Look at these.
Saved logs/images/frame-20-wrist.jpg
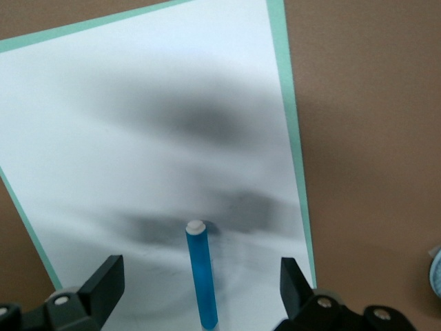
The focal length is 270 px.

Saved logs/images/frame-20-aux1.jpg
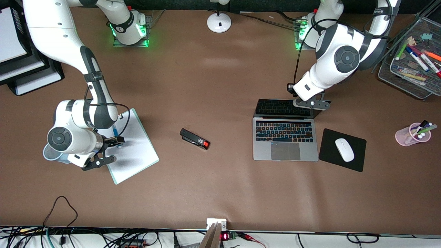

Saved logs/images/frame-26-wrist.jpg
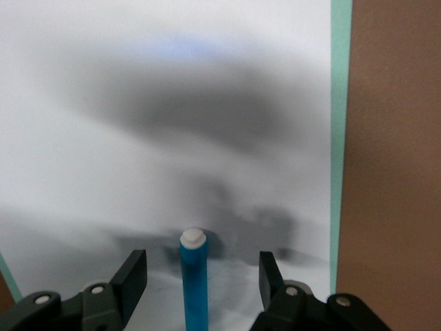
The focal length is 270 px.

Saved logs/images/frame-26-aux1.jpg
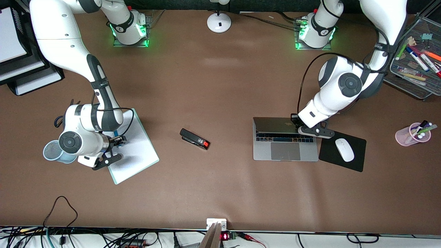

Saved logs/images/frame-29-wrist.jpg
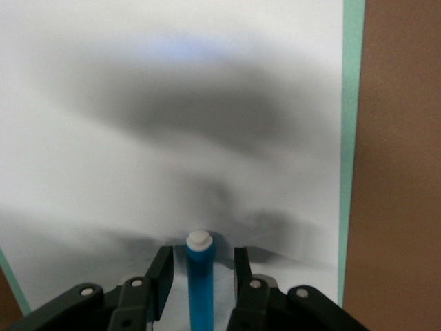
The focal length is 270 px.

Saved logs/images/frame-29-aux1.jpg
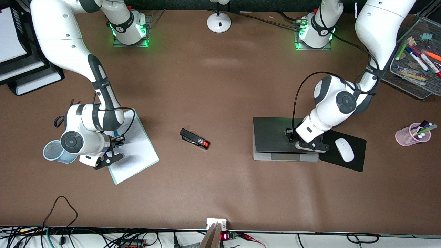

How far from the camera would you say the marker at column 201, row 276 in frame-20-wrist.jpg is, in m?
Somewhere near 0.210 metres.

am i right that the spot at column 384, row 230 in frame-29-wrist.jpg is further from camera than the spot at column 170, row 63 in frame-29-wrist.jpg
yes

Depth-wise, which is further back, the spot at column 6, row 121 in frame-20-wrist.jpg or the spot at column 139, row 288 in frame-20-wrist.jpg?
That would be the spot at column 139, row 288 in frame-20-wrist.jpg.

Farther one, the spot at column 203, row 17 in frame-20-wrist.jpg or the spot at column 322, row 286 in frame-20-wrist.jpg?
The more distant is the spot at column 322, row 286 in frame-20-wrist.jpg.

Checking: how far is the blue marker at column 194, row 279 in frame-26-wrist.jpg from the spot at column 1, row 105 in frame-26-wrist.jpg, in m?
0.142 metres

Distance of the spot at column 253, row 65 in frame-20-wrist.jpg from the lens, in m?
I'd estimate 0.175 metres.

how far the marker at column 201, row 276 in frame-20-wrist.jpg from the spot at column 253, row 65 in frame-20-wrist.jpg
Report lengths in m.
Around 0.162 metres.

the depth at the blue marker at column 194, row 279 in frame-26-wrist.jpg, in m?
I'd say 0.159 metres.

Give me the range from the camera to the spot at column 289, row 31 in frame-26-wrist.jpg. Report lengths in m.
It's about 0.124 metres away.

